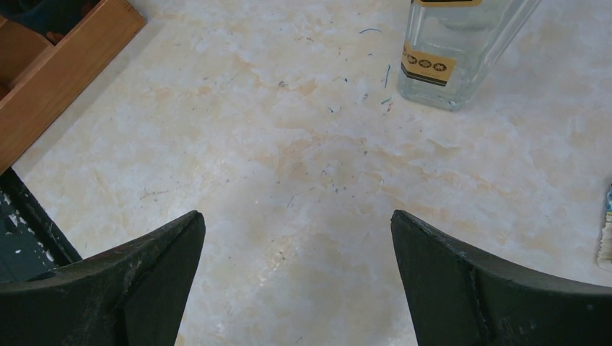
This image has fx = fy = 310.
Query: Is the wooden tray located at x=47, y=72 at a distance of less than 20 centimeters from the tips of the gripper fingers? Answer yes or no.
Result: no
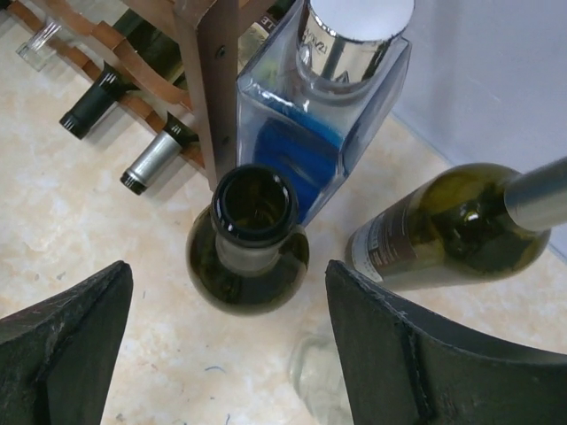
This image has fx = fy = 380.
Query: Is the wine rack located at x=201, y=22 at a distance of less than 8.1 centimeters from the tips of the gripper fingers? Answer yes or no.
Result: no
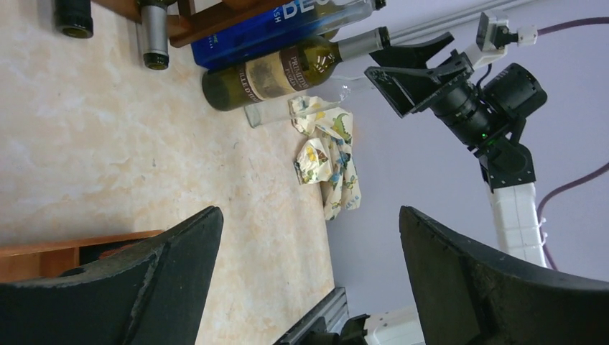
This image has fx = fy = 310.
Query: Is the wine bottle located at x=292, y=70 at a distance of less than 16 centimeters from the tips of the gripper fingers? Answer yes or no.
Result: no
